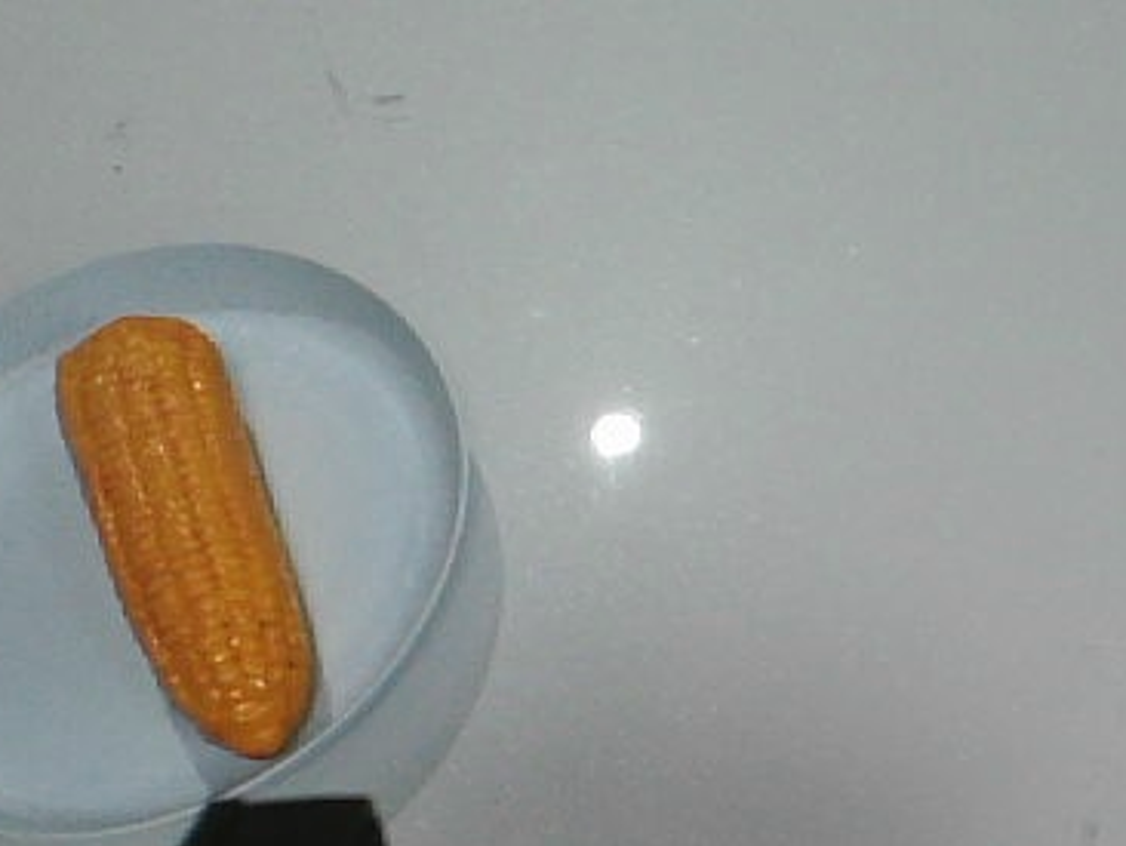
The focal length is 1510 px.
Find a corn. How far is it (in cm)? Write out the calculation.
Position in the image: (183, 515)
Opposite edges: (120, 322), (264, 754)
Size in pixels = sqrt((264 - 120)^2 + (754 - 322)^2) = 455 px
Real size: about 12.8 cm
Distance = focal length * real size / size in pixels = 1510 * 12.8 / 455 = 42.5 cm
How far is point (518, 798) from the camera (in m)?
0.395
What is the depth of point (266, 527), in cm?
40.6
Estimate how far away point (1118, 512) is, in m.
0.420
